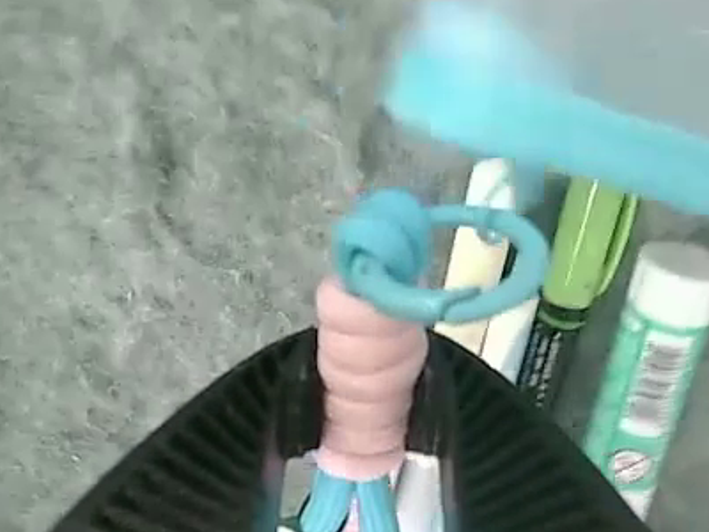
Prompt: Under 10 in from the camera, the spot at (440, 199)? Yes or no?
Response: Yes

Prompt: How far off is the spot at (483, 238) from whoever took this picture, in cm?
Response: About 17.2 cm

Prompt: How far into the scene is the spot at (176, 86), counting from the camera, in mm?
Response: About 171 mm

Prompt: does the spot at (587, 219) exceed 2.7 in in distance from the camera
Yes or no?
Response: Yes

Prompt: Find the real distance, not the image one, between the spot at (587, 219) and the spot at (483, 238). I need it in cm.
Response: About 2.3 cm

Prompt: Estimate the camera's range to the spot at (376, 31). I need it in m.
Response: About 0.162 m

